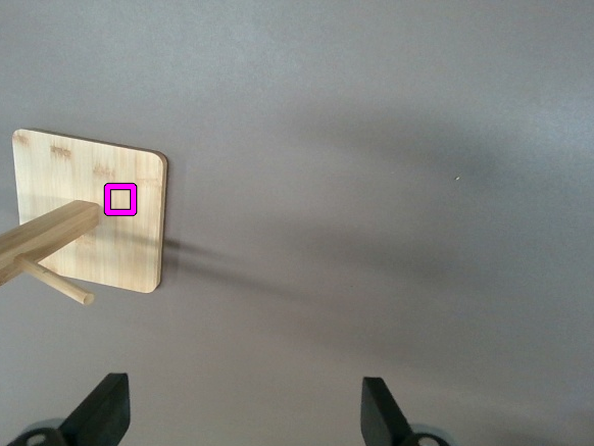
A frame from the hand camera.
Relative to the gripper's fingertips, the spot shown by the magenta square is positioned 6 in left, 4 in up and 10 in forward.
